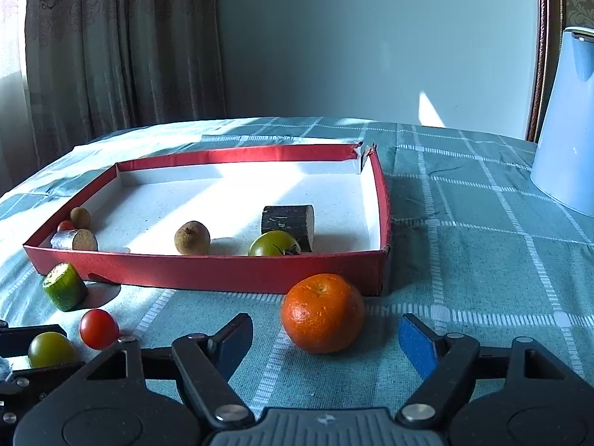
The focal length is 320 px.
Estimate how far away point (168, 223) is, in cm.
27.8
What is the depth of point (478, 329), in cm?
17.3
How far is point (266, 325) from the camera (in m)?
0.184
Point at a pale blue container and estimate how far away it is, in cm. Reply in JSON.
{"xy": [583, 163], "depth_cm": 28.1}
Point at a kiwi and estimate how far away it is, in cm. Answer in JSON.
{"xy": [192, 238], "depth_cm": 22.3}
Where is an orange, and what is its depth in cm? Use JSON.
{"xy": [323, 309], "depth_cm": 15.4}
